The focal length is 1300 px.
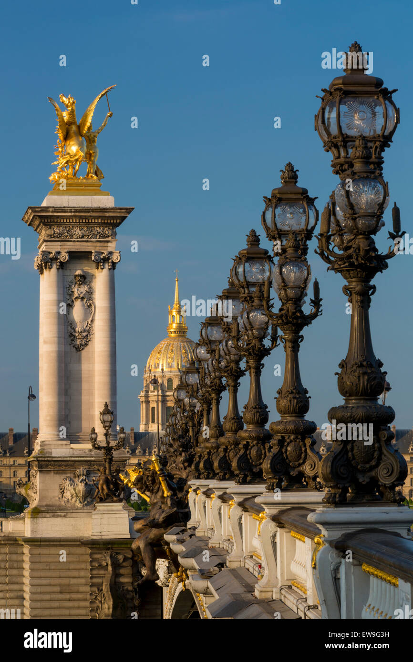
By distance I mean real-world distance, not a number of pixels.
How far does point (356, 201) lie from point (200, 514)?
17.8 meters

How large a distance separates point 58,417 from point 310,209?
41.4 m

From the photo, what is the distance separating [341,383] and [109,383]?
46.4 m

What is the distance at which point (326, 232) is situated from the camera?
1170 cm

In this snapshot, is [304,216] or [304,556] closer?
[304,556]

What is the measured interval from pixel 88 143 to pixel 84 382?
11109 millimetres

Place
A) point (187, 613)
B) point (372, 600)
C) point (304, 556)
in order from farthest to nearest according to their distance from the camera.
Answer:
point (187, 613) → point (304, 556) → point (372, 600)

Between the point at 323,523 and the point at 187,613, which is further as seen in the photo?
the point at 187,613

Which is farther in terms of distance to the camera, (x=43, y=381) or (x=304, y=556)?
(x=43, y=381)

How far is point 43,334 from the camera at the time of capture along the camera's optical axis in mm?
57156

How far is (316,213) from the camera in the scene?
54.4ft

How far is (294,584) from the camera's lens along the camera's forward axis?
43.6 feet

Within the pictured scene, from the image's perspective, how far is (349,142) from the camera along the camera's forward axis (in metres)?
11.8

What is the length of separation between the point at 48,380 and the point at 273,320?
42.0 m

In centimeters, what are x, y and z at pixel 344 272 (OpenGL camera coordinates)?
(122, 52, -1148)

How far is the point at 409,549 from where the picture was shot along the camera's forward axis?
9.09m

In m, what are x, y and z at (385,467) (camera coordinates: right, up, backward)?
(1.51, -1.16, -10.95)

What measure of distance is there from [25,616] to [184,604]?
22.4 meters

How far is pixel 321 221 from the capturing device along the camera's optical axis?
466 inches

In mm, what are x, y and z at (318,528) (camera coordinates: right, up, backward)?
(993, -1760, -11539)

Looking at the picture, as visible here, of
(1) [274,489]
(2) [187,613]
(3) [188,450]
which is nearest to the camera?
(1) [274,489]

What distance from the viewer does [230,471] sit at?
24.2 meters

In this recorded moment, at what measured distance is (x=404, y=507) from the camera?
35.5ft
